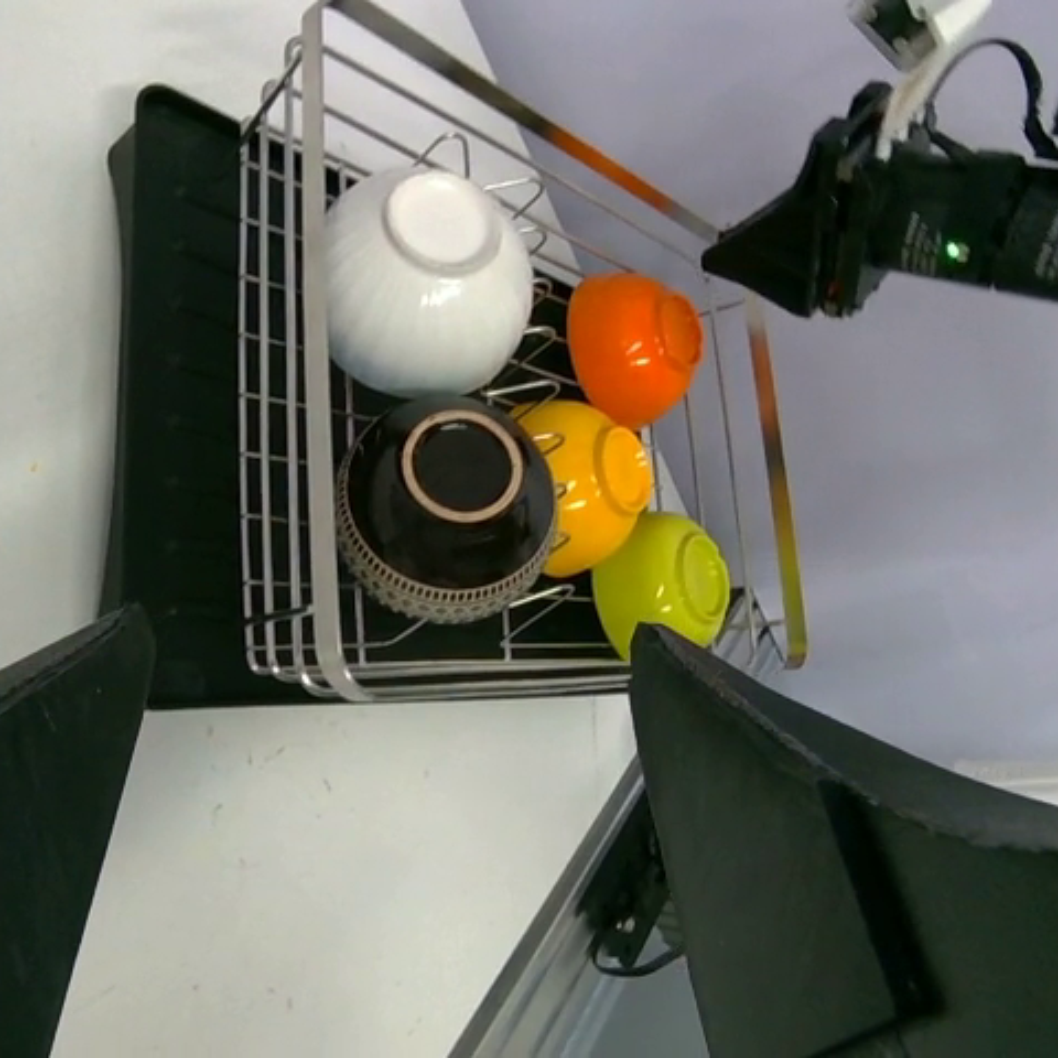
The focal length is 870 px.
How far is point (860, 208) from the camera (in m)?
0.406
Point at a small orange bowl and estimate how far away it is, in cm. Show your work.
Pixel: (633, 331)
Edge pixels: (569, 318), (691, 379)
Apparent span = sqrt((691 - 569)**2 + (379 - 318)**2) = 136 px
Actual span ~ 9.5 cm
Depth = focal length * actual span / apparent span = 870 * 9.5 / 136 = 60.8 cm
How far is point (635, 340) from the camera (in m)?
0.574
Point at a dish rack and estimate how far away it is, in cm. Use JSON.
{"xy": [364, 100], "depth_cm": 56.7}
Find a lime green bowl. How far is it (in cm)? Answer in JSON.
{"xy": [668, 578], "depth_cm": 54.6}
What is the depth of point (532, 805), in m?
0.584
